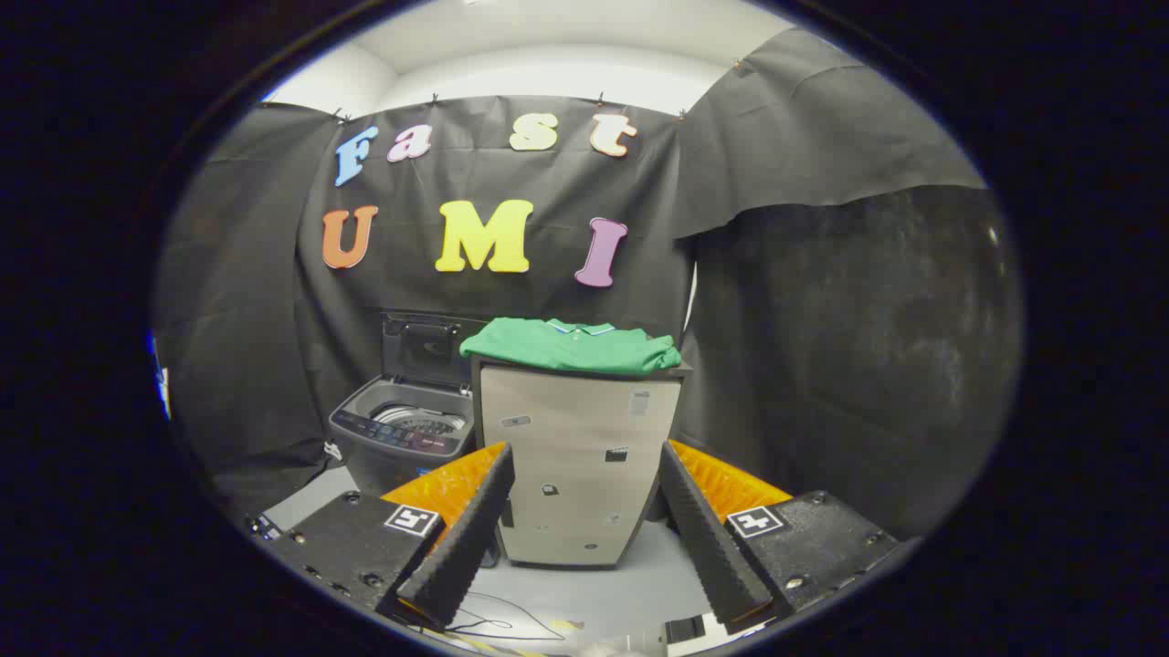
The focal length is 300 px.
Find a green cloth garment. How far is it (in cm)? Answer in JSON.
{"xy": [553, 345], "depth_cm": 53.5}
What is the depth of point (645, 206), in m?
1.045
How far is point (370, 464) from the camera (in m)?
0.459
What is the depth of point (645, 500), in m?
0.601
